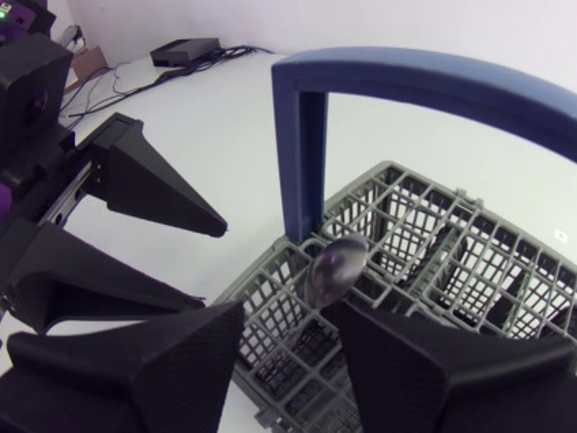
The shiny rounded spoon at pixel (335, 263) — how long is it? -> About 40 millimetres, I think.
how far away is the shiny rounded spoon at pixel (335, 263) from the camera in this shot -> It's 140 millimetres away.
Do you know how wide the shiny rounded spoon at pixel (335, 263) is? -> 22 millimetres wide.
